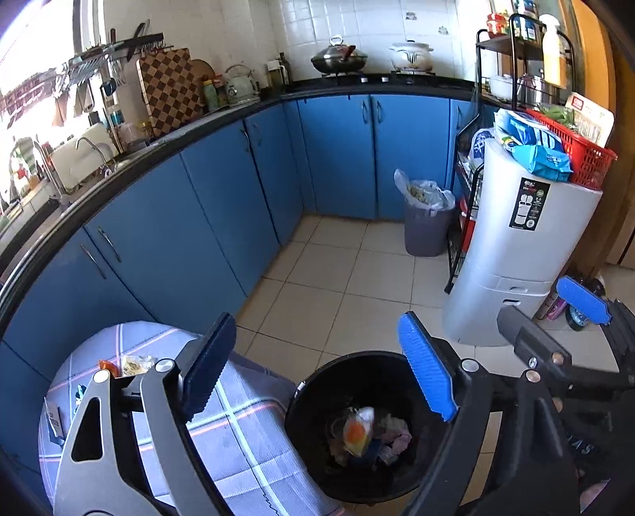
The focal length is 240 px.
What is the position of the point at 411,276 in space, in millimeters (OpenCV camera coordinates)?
(439, 97, 1073)

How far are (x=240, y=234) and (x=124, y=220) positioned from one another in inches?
20.39

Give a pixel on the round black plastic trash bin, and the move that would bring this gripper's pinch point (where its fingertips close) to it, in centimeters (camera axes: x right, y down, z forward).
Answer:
[302, 401], offset (-1.9, 16.6, 16.5)

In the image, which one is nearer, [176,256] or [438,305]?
[176,256]

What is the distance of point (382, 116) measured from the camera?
0.971 m

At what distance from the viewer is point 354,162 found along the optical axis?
1.185 m

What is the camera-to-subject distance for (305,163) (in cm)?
129.0

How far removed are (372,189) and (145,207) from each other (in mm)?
1070

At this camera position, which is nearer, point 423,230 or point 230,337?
point 230,337

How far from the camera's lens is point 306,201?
1.471m

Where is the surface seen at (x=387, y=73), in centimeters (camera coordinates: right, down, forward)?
(44.4, -114.6, 118.6)

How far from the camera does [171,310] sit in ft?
2.195

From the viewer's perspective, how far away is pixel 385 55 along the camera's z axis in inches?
43.44

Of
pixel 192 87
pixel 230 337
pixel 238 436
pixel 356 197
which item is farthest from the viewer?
pixel 356 197

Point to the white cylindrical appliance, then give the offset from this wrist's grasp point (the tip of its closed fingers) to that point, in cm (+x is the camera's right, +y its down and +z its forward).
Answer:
(524,254), offset (53.6, -3.8, 33.4)

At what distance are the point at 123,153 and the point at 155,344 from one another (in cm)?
94.5

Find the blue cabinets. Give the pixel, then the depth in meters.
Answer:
(337, 155), 1.187 meters

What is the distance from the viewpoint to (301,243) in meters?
1.359

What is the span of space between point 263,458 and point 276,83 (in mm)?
1710

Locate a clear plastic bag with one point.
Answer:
[435,196]

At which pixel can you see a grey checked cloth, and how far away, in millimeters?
(238, 429), 200 millimeters

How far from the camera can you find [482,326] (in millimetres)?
684
